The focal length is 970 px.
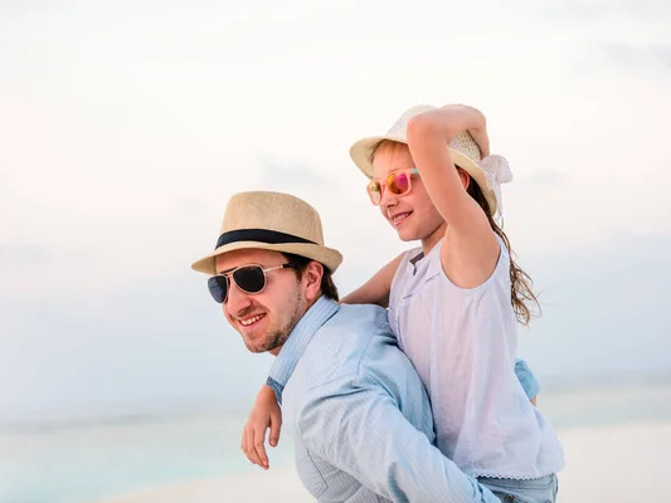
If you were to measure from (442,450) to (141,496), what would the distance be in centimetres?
625

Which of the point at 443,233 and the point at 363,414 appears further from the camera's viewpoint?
the point at 443,233

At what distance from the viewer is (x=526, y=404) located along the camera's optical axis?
267cm

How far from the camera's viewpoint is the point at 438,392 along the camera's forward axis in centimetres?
261

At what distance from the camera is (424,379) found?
268cm

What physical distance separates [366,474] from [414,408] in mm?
258

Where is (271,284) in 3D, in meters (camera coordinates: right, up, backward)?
(-0.20, -0.10, -3.02)

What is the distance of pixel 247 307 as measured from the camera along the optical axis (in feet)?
9.90

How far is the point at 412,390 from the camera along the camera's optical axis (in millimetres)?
2594

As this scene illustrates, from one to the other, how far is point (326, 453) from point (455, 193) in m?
0.74

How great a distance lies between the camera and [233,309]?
302 cm

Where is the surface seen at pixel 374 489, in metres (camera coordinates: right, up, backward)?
(0.10, -0.61, -2.48)

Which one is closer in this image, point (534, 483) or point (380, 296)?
point (534, 483)

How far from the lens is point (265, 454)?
9.69 feet

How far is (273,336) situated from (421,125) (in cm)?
92

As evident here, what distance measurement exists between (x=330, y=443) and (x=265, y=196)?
37.2 inches

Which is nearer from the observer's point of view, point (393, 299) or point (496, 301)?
point (496, 301)

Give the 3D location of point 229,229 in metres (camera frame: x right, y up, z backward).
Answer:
(-0.34, 0.07, -3.10)

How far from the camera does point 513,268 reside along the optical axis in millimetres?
2910

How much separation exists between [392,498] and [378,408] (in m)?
0.24

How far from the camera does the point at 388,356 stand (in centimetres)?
261
